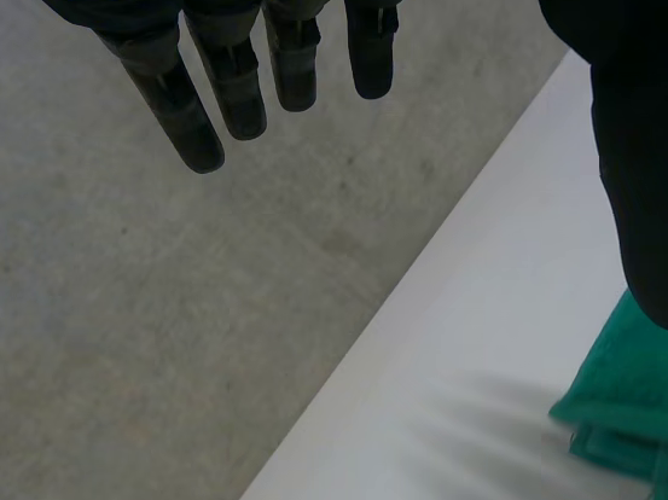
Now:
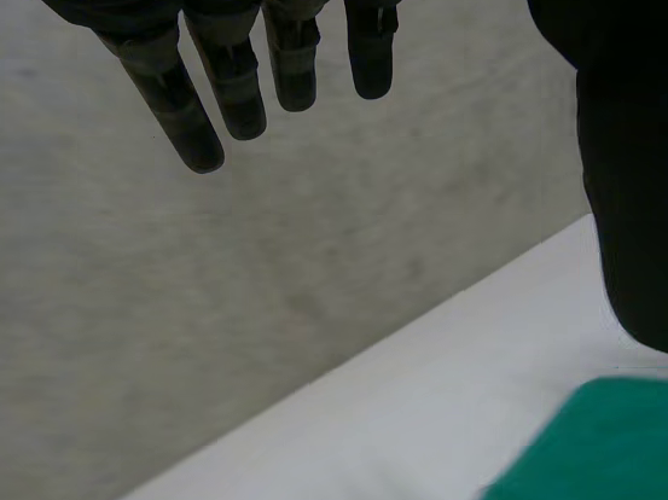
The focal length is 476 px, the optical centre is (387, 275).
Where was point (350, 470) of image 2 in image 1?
[454, 353]
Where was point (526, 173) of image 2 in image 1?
[492, 36]
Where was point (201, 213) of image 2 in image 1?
[209, 197]
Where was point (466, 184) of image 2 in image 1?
[441, 70]
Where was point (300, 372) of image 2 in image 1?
[362, 307]
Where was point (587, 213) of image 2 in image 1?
[566, 52]
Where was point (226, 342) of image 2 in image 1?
[285, 305]
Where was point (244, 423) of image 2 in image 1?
[333, 370]
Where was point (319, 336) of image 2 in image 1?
[365, 267]
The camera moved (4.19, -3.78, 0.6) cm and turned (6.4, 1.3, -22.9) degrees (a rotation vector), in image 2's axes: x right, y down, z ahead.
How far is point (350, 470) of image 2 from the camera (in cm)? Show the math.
Same point in image 1: (454, 353)
Lens distortion: small
Without the rotation = (454, 353) rotated by (-6.4, -1.3, 22.9) degrees = (398, 426)
Disparity in x = 398 - 350 = 48 px
Pixels from centre = 398 - 387 = 11 px
Depth = (focal length × move right - pixels from centre × move ahead) / disparity = (476 × 4.19 - 11 × 0.6) / 48 = (1994.44 - 6.6) / 48 = 1987.84 / 48 = 41.4 cm
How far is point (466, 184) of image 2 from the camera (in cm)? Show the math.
Same point in image 1: (441, 70)
Lens distortion: small
Without the rotation = (441, 70) rotated by (-6.4, -1.3, 22.9) degrees = (491, 163)
Disparity in x = 491 - 466 = 25 px
Pixels from centre = 491 - 387 = 104 px
Depth = (focal length × move right - pixels from centre × move ahead) / disparity = (476 × 4.19 - 104 × 0.6) / 25 = (1994.44 - 62.4) / 25 = 1932.04 / 25 = 77.3 cm
